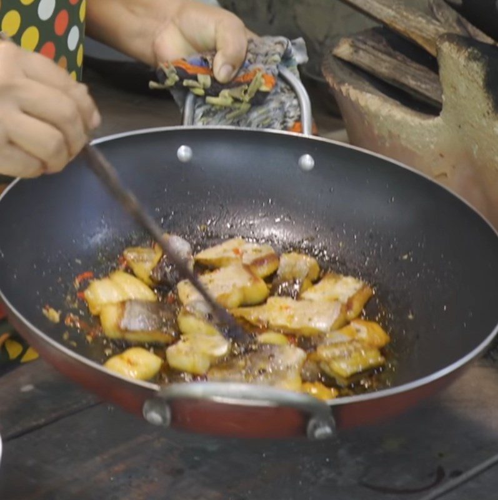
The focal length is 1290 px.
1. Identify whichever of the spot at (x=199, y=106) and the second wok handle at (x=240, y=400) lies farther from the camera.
The spot at (x=199, y=106)
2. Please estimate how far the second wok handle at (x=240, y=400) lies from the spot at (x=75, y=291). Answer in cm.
~28.1cm
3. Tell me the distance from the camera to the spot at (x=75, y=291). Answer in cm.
~107.5cm
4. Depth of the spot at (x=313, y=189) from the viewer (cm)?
~116.4cm
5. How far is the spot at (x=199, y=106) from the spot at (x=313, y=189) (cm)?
~13.6cm
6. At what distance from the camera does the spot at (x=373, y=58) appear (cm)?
~123.0cm
